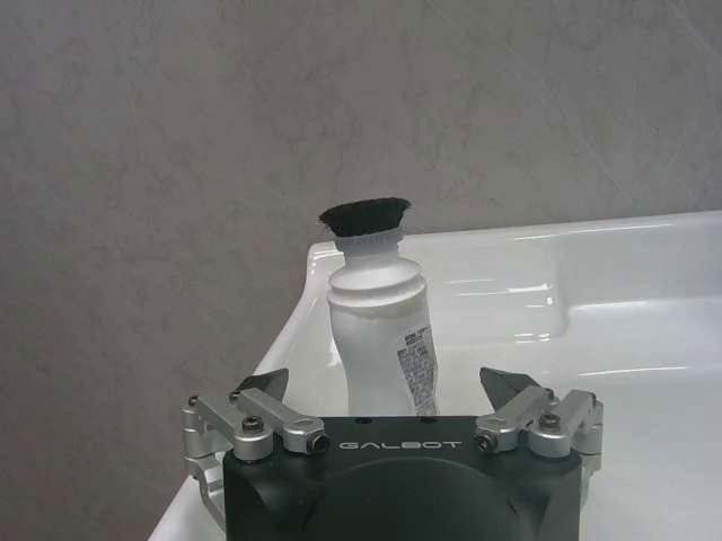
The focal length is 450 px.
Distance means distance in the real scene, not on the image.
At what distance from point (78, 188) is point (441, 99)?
0.355m

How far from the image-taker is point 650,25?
0.322 meters

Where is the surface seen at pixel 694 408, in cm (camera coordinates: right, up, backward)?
(21.0, -8.5, -27.9)

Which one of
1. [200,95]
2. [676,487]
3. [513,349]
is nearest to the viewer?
[676,487]

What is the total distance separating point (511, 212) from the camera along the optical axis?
382 millimetres

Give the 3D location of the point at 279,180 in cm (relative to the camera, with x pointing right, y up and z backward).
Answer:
(-7.7, 8.6, -40.0)

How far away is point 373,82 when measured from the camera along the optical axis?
361mm

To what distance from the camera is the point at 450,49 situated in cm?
34.5

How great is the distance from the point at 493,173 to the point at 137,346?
412 millimetres

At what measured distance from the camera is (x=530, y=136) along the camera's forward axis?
1.178ft

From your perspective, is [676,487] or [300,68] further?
[300,68]

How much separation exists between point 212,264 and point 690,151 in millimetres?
428

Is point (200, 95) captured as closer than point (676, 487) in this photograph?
No

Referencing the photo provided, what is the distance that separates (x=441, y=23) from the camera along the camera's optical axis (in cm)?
34.0

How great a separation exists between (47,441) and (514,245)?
0.611 meters

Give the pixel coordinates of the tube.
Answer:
(378,327)

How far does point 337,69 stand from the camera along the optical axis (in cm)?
36.1

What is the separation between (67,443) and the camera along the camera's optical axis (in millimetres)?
554
